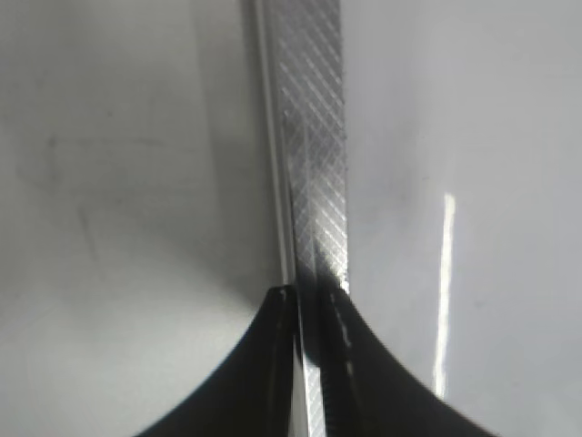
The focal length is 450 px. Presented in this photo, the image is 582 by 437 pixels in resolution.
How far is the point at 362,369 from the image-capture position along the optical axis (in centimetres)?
7.9

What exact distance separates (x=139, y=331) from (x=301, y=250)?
4.6 cm

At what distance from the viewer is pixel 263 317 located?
99mm

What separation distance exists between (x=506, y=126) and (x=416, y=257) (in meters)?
0.042

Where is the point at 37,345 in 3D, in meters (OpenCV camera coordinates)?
(-0.061, 0.034, 0.108)

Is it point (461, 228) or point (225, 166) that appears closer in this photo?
point (225, 166)

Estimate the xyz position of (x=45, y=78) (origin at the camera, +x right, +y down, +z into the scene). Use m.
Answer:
(-0.050, -0.025, 0.091)

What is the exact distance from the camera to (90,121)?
96 millimetres

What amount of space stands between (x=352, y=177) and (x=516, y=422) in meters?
0.121

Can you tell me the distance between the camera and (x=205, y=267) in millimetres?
113

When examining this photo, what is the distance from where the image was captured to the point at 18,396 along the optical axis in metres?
0.111

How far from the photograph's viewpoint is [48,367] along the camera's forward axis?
111 mm

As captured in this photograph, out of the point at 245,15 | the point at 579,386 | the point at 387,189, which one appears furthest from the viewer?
the point at 579,386

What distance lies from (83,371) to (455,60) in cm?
12.1

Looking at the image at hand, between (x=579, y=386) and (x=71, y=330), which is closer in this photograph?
(x=71, y=330)

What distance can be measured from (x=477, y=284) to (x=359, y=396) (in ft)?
0.260

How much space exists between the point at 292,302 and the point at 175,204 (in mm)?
36

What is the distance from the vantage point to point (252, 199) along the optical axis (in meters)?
0.110

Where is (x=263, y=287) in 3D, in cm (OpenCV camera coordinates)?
(-0.7, 2.2, 12.0)

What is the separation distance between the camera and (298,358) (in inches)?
4.80

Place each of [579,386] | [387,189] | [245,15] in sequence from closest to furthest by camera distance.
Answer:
1. [245,15]
2. [387,189]
3. [579,386]

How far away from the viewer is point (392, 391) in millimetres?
72

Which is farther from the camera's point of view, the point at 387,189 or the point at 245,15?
the point at 387,189
